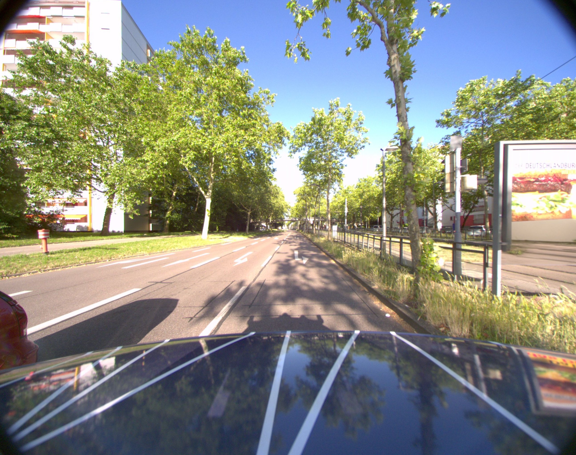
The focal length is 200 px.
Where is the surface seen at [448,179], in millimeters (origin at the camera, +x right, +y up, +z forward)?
(4513, 1426, 5716)

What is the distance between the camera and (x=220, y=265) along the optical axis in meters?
9.56

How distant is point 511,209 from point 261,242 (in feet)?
68.7

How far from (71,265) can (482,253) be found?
14.5 metres

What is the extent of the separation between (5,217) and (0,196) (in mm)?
1348

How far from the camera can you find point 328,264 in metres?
8.75

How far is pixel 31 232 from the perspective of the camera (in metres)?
15.3

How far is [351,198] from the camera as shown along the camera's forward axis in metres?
50.8

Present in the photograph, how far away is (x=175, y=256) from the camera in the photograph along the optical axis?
516 inches

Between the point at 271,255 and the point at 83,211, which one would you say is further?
the point at 83,211

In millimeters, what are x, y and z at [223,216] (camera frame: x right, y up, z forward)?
(-17723, 3600, 54474)

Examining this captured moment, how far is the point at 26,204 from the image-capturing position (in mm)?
14235

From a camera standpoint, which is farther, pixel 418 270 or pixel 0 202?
pixel 0 202

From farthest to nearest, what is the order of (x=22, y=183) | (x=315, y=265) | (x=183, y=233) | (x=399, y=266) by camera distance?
(x=183, y=233) → (x=22, y=183) → (x=315, y=265) → (x=399, y=266)

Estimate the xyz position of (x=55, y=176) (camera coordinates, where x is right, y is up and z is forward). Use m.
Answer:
(-16.85, 3.85, 14.58)

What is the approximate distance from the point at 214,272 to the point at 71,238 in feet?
58.5

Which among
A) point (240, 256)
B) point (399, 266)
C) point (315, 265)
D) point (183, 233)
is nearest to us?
point (399, 266)

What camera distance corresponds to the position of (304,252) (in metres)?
13.4

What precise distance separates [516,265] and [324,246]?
35.5 ft

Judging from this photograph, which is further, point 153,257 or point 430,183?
point 153,257

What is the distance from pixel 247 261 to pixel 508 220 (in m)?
9.57

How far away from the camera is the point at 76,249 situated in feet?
41.0

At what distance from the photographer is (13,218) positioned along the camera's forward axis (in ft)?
46.7
